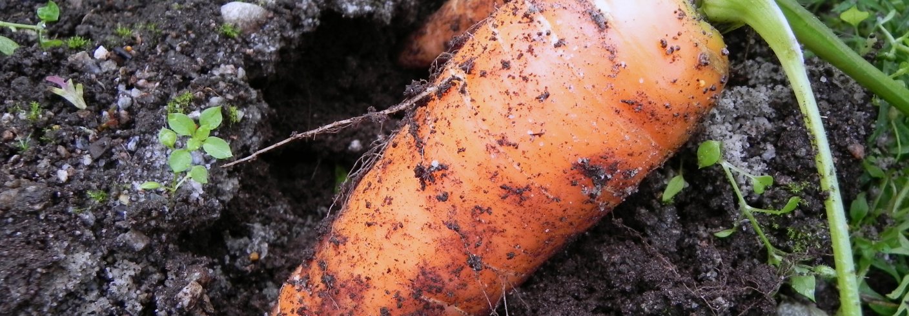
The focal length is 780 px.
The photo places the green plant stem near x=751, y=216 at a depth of 18.5 cm.
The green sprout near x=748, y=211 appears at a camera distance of 18.5 cm.
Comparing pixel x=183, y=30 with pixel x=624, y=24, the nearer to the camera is pixel x=624, y=24.
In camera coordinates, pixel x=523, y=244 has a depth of 17.9 cm.
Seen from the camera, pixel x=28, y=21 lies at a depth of 19.6 cm.
